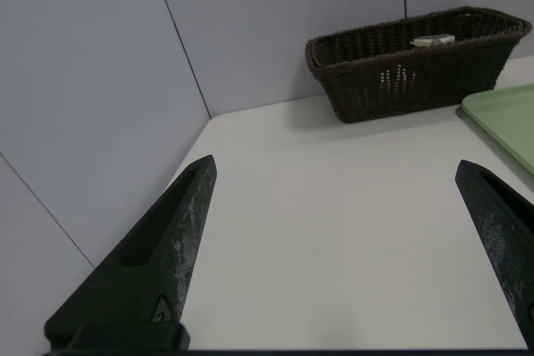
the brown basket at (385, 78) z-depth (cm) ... 43.9
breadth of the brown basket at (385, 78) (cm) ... 25.7
